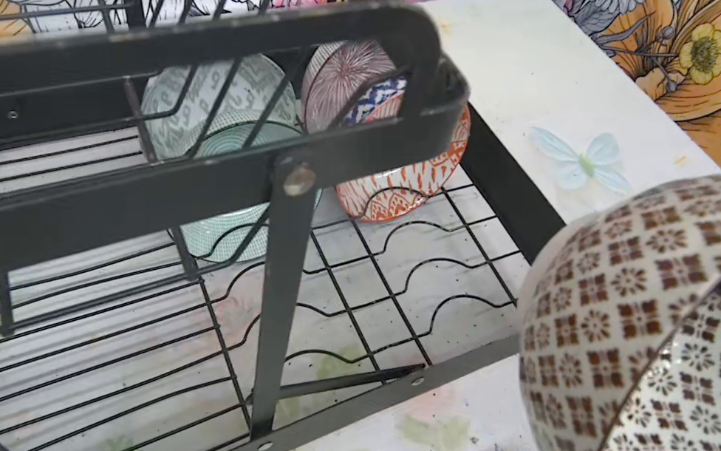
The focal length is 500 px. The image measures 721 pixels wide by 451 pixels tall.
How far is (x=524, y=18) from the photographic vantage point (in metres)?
0.691

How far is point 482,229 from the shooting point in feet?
1.419

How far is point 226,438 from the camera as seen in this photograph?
0.304 m

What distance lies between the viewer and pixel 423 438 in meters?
0.333

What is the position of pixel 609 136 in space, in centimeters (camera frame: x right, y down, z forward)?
(27.7, -9.1, 57.5)

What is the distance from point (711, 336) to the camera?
170 millimetres

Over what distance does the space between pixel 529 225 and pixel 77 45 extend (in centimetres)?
37.5

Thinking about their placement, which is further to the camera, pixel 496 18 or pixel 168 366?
pixel 496 18

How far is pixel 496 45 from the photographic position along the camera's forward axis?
0.638m

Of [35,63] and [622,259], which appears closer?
[35,63]

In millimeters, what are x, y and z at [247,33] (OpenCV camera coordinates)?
(-20, -31, 88)

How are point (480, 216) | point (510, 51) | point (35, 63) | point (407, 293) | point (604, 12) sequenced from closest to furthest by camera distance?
point (35, 63) → point (407, 293) → point (480, 216) → point (510, 51) → point (604, 12)

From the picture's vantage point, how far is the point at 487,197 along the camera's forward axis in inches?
17.46

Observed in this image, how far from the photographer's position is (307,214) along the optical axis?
0.127 metres

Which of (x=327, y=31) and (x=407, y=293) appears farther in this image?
(x=407, y=293)

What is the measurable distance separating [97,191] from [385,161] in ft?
0.223

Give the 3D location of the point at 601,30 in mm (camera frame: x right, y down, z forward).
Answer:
(350, -263, 761)

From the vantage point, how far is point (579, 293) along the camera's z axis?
128 millimetres

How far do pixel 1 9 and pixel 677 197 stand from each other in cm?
58.9

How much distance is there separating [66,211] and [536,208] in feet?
1.172

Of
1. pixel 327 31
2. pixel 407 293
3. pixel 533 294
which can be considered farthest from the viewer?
pixel 407 293

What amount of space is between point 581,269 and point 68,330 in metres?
0.322
